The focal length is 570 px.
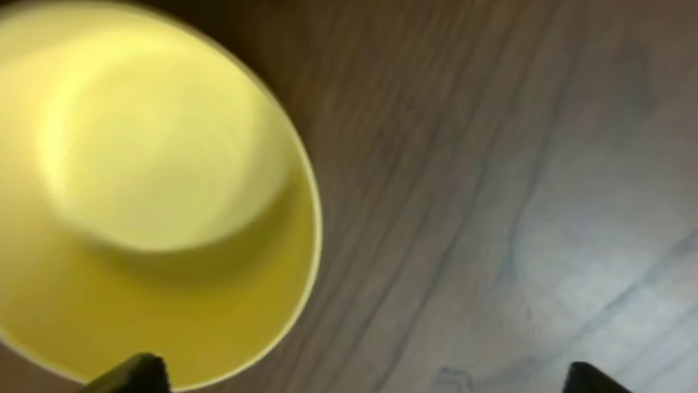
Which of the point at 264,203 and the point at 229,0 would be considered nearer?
the point at 229,0

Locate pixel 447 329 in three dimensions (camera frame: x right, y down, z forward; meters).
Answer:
(0.038, 0.051, 0.216)

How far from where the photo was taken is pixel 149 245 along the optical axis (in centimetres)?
21.2

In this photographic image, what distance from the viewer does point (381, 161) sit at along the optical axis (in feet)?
0.644

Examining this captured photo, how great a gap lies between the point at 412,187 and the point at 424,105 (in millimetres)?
29

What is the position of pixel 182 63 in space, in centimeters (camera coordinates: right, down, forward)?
(-5.5, -4.4, 18.9)

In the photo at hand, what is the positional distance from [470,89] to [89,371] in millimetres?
153

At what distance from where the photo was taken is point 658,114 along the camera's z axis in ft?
0.601

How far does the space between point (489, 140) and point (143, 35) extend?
0.389 ft

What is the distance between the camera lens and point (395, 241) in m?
0.206

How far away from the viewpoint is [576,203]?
7.69 inches

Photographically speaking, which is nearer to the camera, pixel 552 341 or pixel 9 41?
pixel 9 41

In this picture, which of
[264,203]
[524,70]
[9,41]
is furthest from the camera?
[264,203]

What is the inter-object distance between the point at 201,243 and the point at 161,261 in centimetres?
1.7

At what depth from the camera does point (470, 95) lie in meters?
0.186

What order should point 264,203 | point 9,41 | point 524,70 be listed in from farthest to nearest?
point 264,203, point 524,70, point 9,41

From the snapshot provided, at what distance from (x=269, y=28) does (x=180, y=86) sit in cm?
3.6

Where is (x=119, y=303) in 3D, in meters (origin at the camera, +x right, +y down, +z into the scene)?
(-0.082, 0.038, 0.204)

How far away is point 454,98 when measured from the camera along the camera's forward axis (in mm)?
187

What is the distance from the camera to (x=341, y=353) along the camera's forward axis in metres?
0.223

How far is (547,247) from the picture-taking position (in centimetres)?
20.1

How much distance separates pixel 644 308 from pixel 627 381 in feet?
0.107

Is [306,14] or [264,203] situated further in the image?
[264,203]
